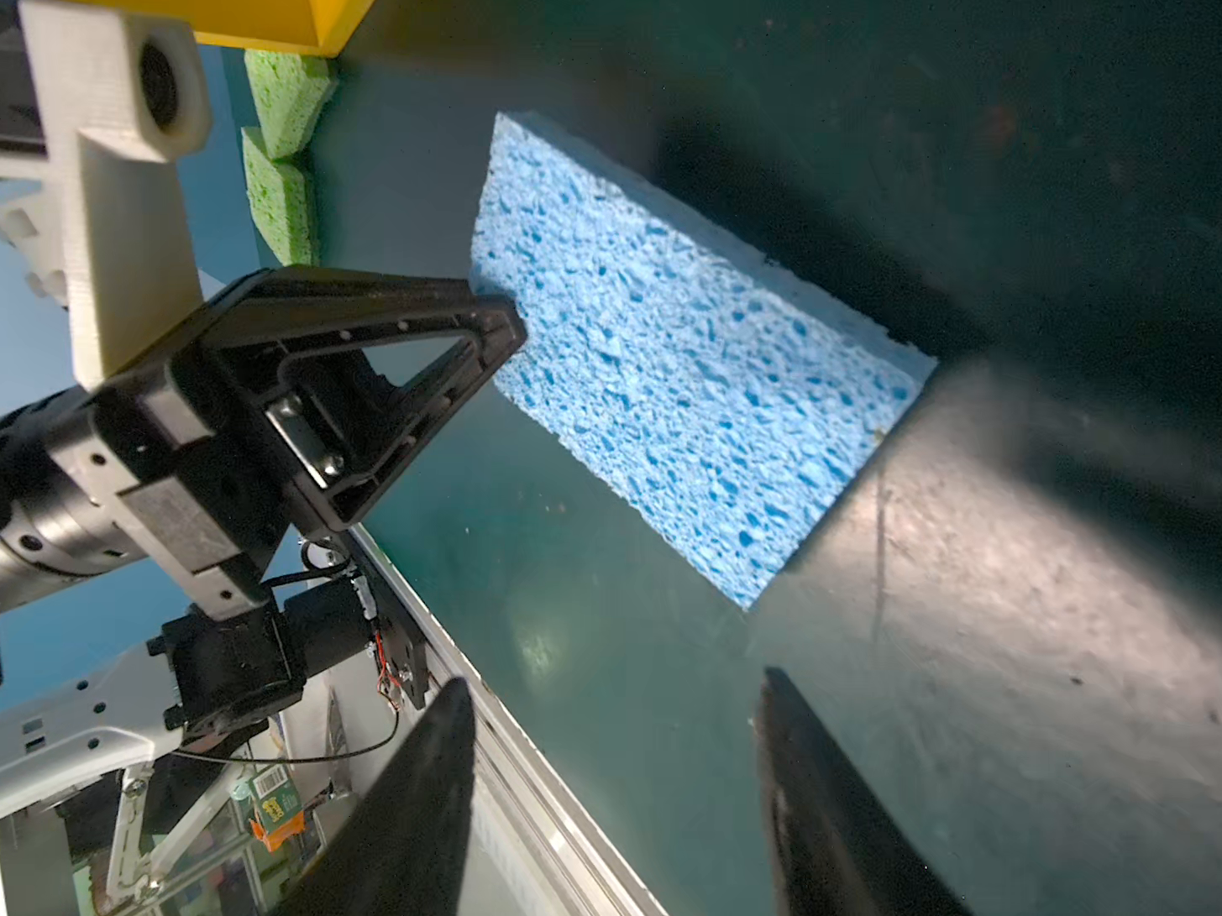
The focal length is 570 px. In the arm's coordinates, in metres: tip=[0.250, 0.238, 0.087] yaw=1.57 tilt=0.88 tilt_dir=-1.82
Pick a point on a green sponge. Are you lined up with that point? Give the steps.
Green sponge: pixel (293, 80)
Going straight down, the gripper lands at: (832, 535)
Offset right in the image ≈ -0.335 m
Offset up in the image ≈ 0.143 m
Image right, in the arm's axes = (cos(yaw), sin(yaw)) = (cos(1.57), sin(1.57)) = (0.001, 1.000)
Image up, in the arm's axes = (-sin(yaw), cos(yaw)) = (-1.000, 0.001)
Move = offset right × image right + offset up × image up = -0.335 × (0.001, 1.000) + 0.143 × (-1.000, 0.001) = (-0.143, -0.335) m
New position = tip + move = (0.250, 0.238) + (-0.143, -0.335) = (0.107, -0.097) m
Distance to move = √((-0.143)² + (-0.335)²) = 0.364 m
Lined up (within 0.02 m)? 0.364 ≥ 0.02, so no
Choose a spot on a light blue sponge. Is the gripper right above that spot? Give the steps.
Light blue sponge: pixel (725, 391)
Going straight down, the gripper lands at: (832, 535)
Offset right in the image ≈ -0.018 m
Offset up in the image ≈ 0.036 m
Image right, in the arm's axes = (cos(yaw), sin(yaw)) = (cos(1.57), sin(1.57)) = (0.001, 1.000)
Image up, in the arm's axes = (-sin(yaw), cos(yaw)) = (-1.000, 0.001)
Move = offset right × image right + offset up × image up = -0.018 × (0.001, 1.000) + 0.036 × (-1.000, 0.001) = (-0.036, -0.018) m
New position = tip + move = (0.250, 0.238) + (-0.036, -0.018) = (0.214, 0.220) m
Distance to move = √((-0.036)² + (-0.018)²) = 0.040 m
Lined up (within 0.02 m)? 0.040 ≥ 0.02, so no
